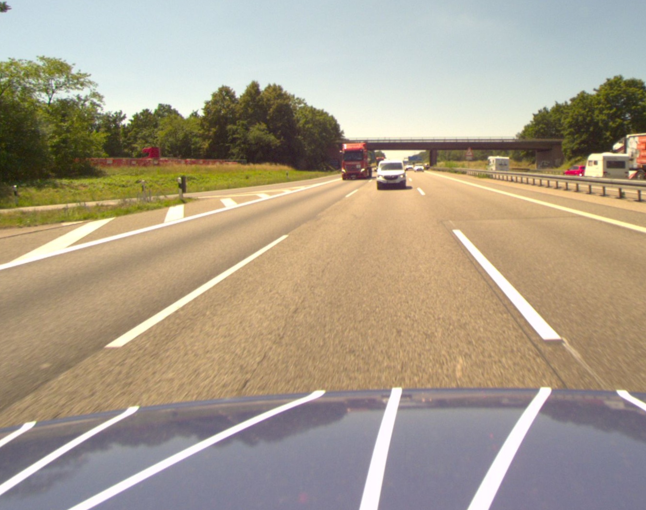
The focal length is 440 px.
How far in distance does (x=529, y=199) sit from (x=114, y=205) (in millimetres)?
18551

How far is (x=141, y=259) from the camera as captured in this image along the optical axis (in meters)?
8.90

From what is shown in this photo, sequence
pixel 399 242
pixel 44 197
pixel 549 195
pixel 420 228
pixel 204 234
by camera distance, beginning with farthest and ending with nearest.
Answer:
pixel 44 197 → pixel 549 195 → pixel 204 234 → pixel 420 228 → pixel 399 242

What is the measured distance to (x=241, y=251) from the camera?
29.9ft

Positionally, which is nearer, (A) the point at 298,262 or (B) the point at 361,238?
(A) the point at 298,262

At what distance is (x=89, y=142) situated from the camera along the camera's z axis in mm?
39625

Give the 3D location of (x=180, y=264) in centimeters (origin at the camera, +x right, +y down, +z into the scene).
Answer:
(-237, 8, 840)

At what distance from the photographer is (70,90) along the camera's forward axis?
36320mm

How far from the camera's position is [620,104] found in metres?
64.9

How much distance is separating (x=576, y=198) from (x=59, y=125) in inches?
1408

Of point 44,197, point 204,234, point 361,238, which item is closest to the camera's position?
point 361,238

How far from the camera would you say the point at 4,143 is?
31.1 m

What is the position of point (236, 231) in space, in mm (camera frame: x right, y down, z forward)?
(-2063, -687, 11894)

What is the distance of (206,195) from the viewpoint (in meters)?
26.7

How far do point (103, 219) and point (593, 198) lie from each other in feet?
57.0

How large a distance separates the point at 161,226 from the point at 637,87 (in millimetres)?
81830

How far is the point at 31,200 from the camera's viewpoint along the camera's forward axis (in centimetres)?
2665

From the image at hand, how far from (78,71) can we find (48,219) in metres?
26.7

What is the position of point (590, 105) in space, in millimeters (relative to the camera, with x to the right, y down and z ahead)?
(48159, -26065, 68457)

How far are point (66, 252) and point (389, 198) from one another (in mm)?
12923

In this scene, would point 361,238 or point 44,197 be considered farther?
point 44,197

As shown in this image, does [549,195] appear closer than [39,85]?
Yes

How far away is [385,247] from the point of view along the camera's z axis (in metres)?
8.67
